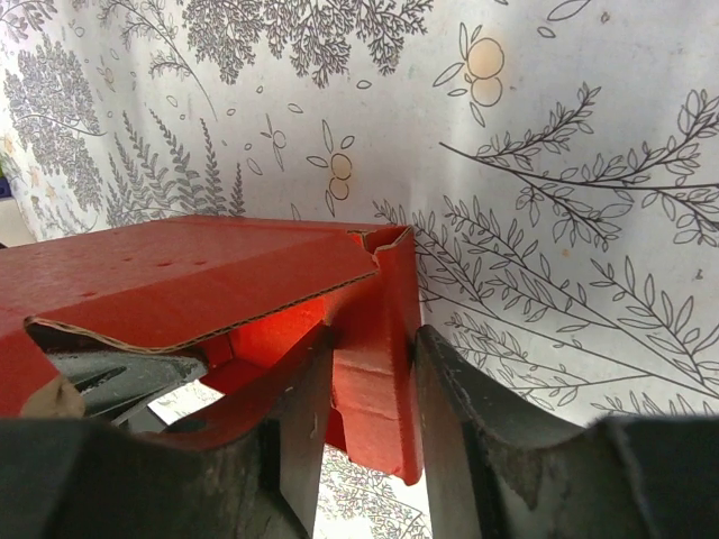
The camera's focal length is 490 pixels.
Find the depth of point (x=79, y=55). About 10.5 inches
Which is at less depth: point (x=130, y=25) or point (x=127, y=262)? Point (x=127, y=262)
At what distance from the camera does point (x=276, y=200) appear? About 7.7 inches
